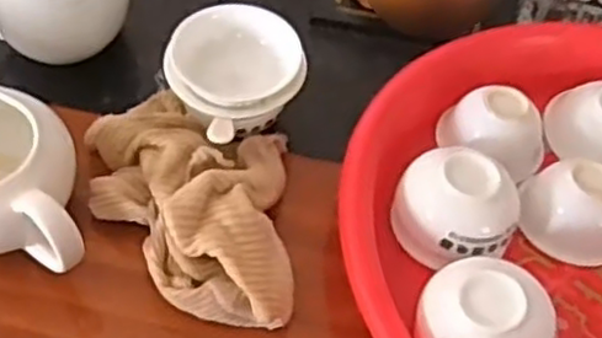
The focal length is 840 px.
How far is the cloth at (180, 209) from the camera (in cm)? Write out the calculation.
Endpoints: (170, 91), (170, 306)
Real span: about 9.8 cm
Apparent span = 306 - 91 = 215 px
Depth = focal length * real span / apparent span = 840 * 9.8 / 215 = 38.3 cm
